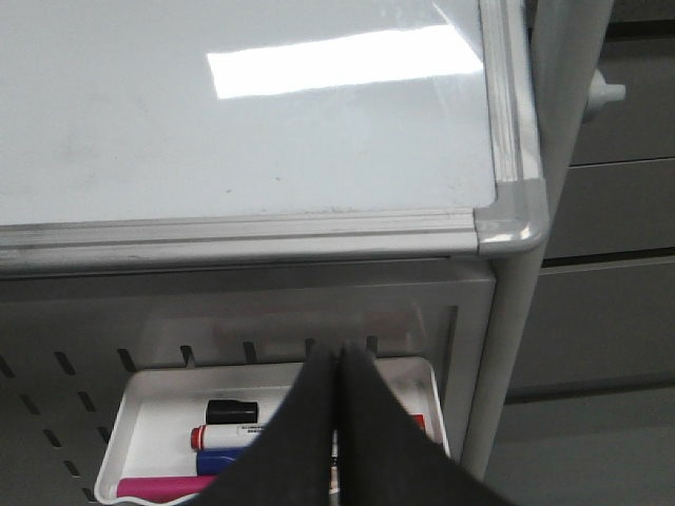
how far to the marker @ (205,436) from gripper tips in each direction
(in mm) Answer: Along the gripper's own axes, the marker @ (205,436) is offset from the fingertips by 82 mm to the left, 152 mm down and 158 mm forward.
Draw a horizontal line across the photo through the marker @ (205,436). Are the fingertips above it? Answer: Yes.
